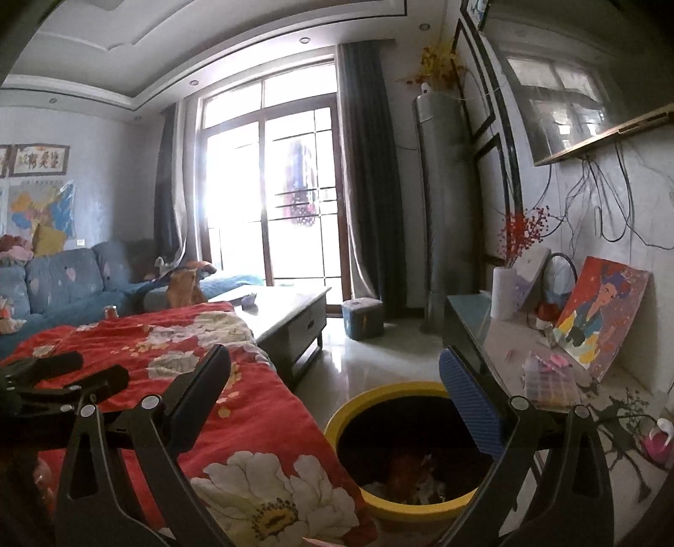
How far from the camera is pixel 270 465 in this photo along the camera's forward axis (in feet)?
0.616

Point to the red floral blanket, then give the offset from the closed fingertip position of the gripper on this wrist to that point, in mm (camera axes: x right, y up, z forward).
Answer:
[257,425], offset (-88, -130, 116)

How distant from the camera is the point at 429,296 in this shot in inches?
71.12

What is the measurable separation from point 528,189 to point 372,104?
1504 millimetres

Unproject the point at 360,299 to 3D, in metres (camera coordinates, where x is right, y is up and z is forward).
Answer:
(0.199, -0.181, 2.015)

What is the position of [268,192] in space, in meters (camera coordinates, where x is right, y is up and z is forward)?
(-0.705, 0.880, 2.554)

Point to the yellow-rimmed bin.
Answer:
[379, 503]

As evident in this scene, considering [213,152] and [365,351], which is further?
[213,152]

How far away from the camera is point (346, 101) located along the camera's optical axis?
6.043 feet

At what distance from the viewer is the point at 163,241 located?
236.7 cm

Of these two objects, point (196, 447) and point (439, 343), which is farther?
point (439, 343)

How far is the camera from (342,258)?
243.1 cm

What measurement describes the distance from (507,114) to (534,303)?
97.5 centimetres

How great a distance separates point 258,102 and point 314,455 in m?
3.151

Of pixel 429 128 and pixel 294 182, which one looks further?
pixel 294 182

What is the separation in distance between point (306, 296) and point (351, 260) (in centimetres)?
72.8

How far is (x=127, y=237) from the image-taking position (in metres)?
2.478

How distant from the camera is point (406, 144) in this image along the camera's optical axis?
74.58 inches

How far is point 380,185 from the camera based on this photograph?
6.329 ft
